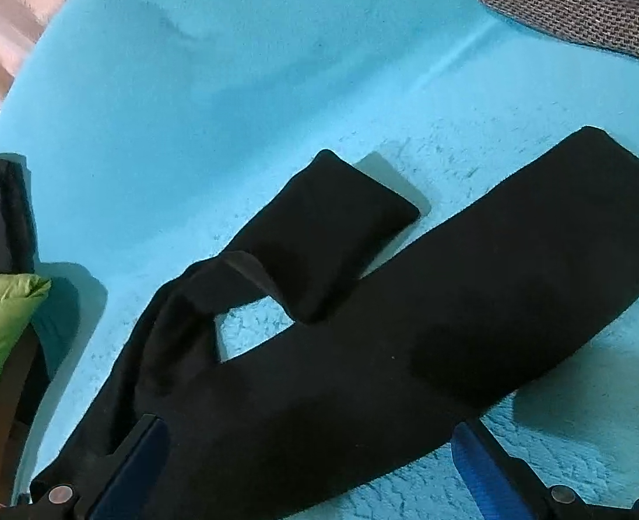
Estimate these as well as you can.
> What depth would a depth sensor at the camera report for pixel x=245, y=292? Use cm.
23.7 centimetres.
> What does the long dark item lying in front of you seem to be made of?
Soft fabric
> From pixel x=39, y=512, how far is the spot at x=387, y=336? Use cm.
~15.1 centimetres
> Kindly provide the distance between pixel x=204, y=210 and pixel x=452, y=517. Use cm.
It comes to 42.3 centimetres.
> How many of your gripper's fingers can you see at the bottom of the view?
You can see two gripper fingers.
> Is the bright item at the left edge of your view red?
No, the bright item at the left edge is yellowish green.
